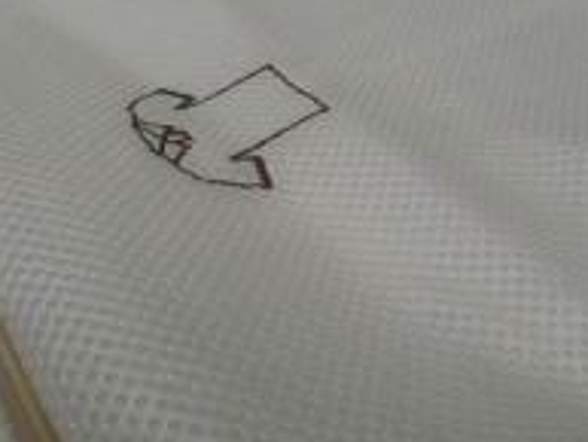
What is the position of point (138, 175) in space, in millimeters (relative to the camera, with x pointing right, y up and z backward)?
(-46, 13, -192)

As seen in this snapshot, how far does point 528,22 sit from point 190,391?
0.658 feet

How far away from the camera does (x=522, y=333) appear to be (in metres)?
0.167

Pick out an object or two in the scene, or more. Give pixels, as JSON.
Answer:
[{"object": "mesh", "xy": [400, 321]}]

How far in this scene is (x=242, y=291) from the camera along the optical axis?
16.6 centimetres

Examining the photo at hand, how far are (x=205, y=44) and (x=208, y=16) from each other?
0.067 feet

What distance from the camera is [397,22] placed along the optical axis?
0.263m

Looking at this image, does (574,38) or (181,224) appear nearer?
(181,224)

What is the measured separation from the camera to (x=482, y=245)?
186 millimetres

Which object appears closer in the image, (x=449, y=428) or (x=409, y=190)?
(x=449, y=428)

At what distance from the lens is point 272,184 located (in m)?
0.199

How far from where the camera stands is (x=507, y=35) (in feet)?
0.844

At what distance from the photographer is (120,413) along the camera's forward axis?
13.5 centimetres

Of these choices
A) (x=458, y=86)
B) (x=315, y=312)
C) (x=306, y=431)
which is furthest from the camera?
(x=458, y=86)

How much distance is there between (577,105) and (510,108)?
0.075 feet

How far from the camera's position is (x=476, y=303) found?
17.3 centimetres

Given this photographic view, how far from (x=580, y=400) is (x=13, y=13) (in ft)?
0.810

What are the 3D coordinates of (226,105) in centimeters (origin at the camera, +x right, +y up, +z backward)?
(-2.3, 3.9, -22.5)
